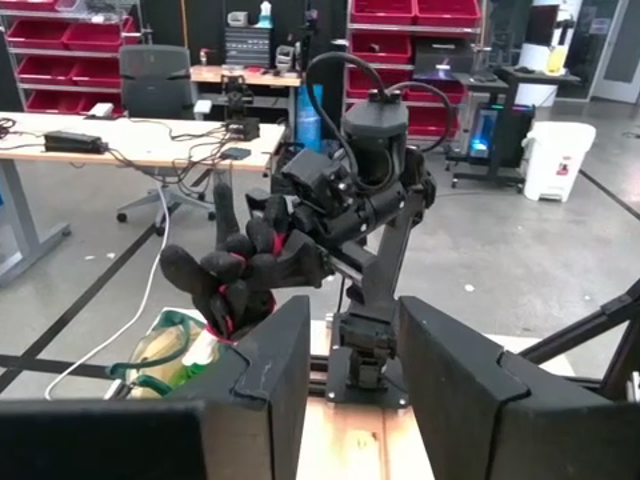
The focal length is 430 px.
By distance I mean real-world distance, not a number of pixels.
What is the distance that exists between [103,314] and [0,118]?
3.810 feet

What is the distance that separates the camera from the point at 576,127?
11.153ft

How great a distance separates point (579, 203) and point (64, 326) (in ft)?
12.58

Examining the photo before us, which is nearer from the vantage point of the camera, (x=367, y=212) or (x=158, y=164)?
(x=367, y=212)

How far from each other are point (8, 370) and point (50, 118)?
1.33 m

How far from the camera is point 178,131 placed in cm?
224.1

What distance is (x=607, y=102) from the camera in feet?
17.97

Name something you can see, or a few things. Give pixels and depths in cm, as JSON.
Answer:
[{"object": "glove", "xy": [242, 267], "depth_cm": 37.0}]

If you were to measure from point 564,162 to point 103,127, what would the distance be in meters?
3.35

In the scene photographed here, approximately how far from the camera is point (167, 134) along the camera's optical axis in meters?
2.21

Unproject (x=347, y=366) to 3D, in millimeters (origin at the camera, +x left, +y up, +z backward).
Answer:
(-45, -206, -706)

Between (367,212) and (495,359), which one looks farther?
(367,212)

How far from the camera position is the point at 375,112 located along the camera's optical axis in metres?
0.42

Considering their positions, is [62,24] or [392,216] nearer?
[392,216]

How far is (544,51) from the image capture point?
3.39m

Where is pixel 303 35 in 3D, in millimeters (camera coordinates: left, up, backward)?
(160, 1960, -4132)

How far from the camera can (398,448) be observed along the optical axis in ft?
1.96

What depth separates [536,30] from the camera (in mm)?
3437
